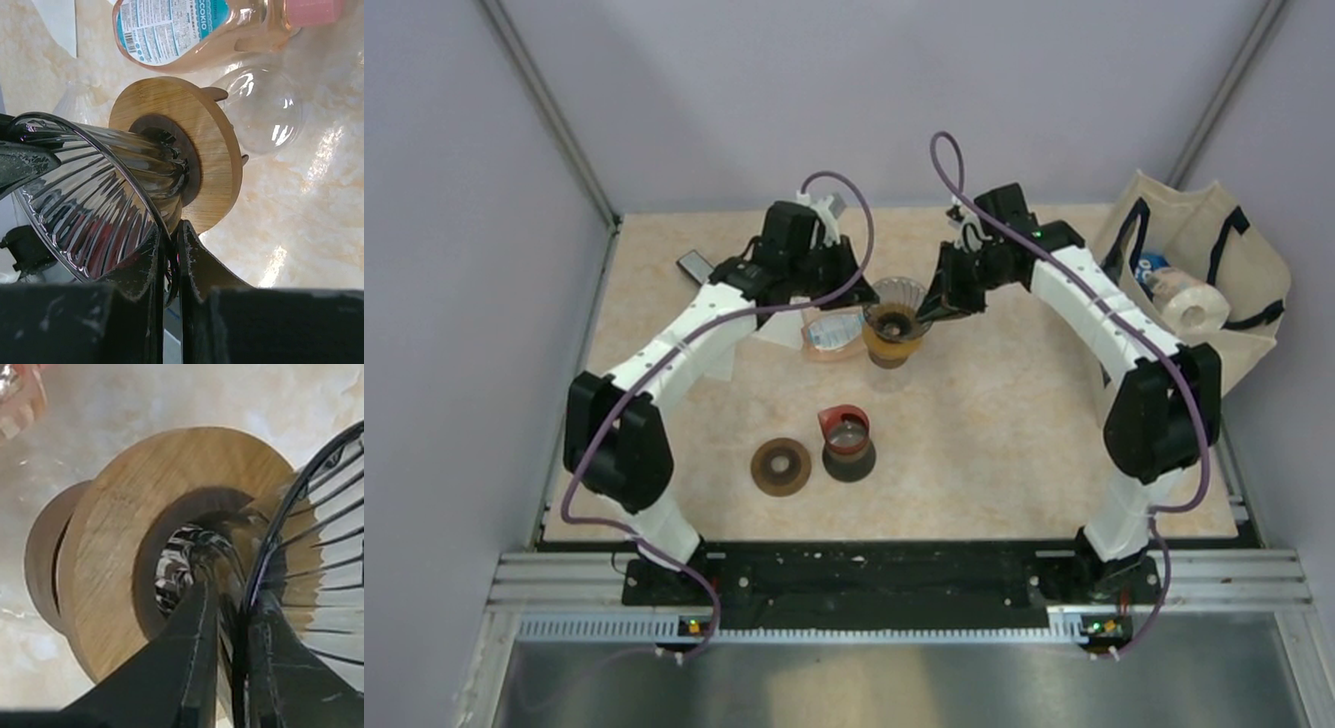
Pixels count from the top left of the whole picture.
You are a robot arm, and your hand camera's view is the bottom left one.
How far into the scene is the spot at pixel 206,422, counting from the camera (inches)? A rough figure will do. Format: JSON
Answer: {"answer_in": 15}
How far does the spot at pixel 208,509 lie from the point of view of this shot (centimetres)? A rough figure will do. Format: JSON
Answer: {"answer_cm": 20}
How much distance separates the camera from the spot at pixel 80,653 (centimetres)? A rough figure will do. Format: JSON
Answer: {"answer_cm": 19}
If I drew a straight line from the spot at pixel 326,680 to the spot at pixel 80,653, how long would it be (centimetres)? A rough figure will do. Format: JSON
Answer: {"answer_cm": 11}
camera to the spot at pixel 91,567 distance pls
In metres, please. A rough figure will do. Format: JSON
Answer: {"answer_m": 0.19}
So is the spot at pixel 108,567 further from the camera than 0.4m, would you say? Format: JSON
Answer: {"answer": false}
